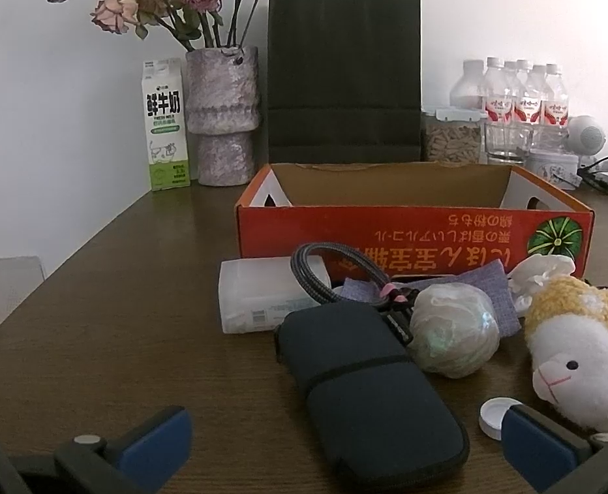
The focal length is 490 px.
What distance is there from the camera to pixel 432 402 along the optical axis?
9.59 inches

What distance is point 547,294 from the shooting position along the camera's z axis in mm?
293

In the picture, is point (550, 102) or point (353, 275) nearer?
point (353, 275)

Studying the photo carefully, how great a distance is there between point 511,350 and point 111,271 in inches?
16.31

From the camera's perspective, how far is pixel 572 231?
0.411 metres

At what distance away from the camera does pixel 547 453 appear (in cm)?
10.0

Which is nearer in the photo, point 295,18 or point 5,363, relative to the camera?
point 5,363

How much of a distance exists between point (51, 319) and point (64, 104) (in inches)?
26.43

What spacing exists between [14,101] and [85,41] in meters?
0.218

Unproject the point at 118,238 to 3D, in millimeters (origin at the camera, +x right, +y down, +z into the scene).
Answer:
(-247, -14, 616)

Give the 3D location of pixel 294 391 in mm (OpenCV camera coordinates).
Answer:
(-7, 93, 305)

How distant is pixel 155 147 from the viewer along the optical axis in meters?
0.832

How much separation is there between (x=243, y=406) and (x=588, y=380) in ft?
0.681

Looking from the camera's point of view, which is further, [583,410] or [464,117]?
[464,117]

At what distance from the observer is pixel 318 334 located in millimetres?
295

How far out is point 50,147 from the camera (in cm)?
94.1

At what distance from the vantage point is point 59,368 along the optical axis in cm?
33.7

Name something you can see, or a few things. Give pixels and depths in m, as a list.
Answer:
- dark pouch (372, 388): 0.252 m
